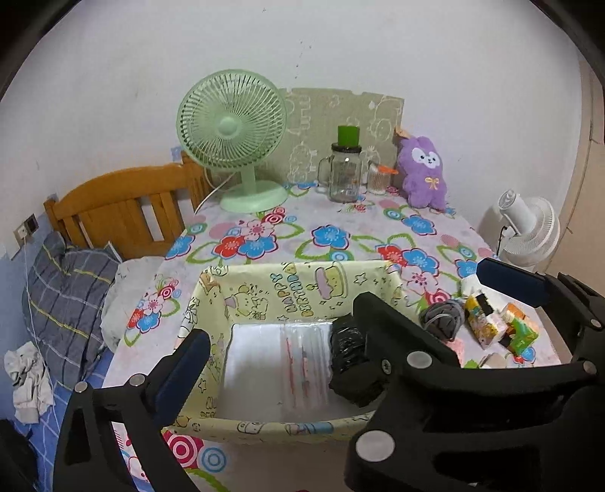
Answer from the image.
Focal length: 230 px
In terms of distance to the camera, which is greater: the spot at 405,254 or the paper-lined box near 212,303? the spot at 405,254
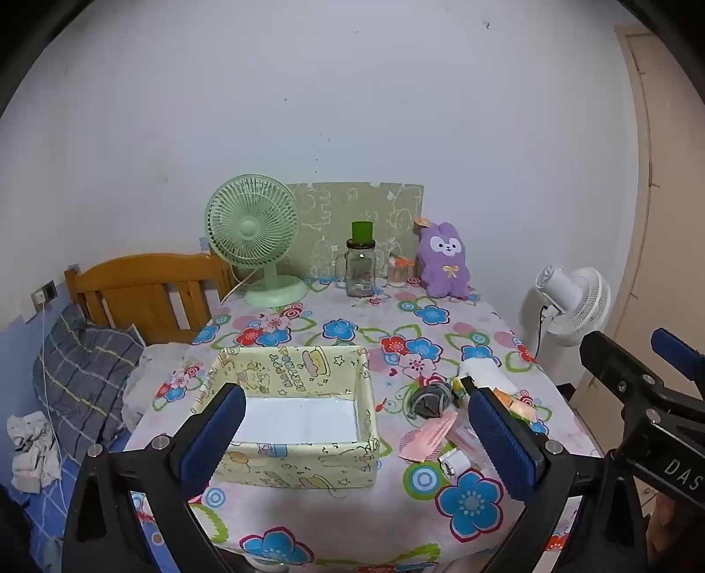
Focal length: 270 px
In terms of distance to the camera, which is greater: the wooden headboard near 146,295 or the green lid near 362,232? the wooden headboard
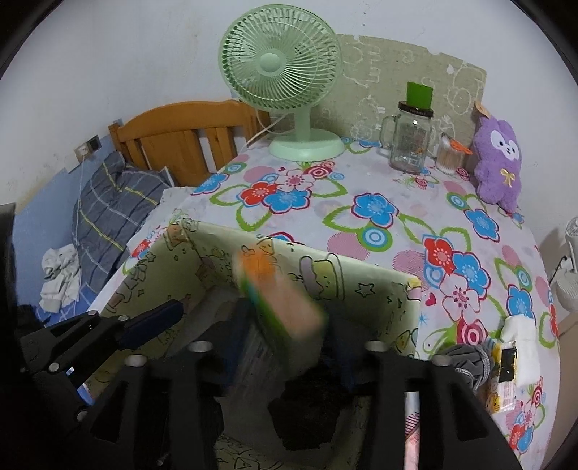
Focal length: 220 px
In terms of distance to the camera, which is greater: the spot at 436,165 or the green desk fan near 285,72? the spot at 436,165
